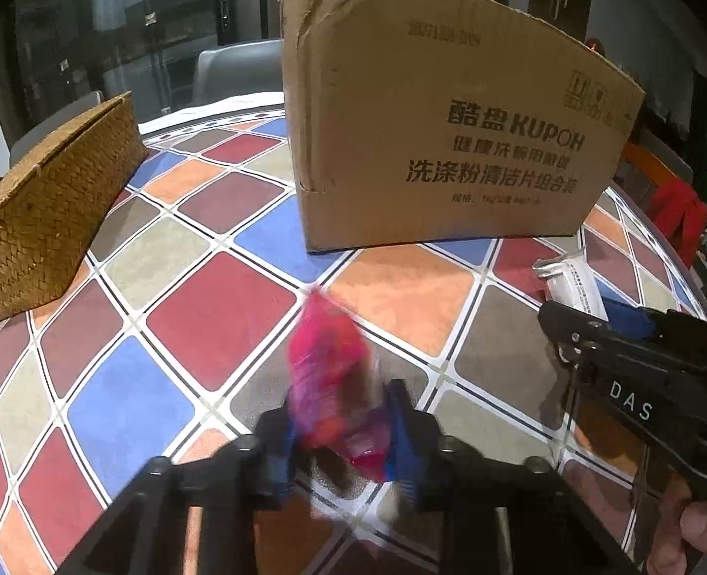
[request] Estimate the distance between the camera and the pink snack packet near (330, 369).
[reply] 8.7 centimeters
[request] In three-dimensional space, how far apart are the cardboard box near (450, 138) and the pink snack packet near (330, 369)?
[reply] 11.8 centimeters
[request] how far away is point (346, 82) from the camera in this shot
[reply] 10.0 centimeters
[request] Between point (328, 277) and point (346, 82), how far is it?
[reply] 10.1 centimeters
[request] Compare the depth of point (297, 64) and the cardboard box near (450, 138). Which is farther?
[reply] the cardboard box near (450, 138)
[request] How far does the camera sit from point (328, 277)?
[reply] 16.6 centimeters
[request] Please estimate how far point (577, 176) lies from point (286, 214).
[reply] 20.7 centimeters
[request] distance from point (541, 138) to point (297, 64)?
[reply] 13.2 centimeters
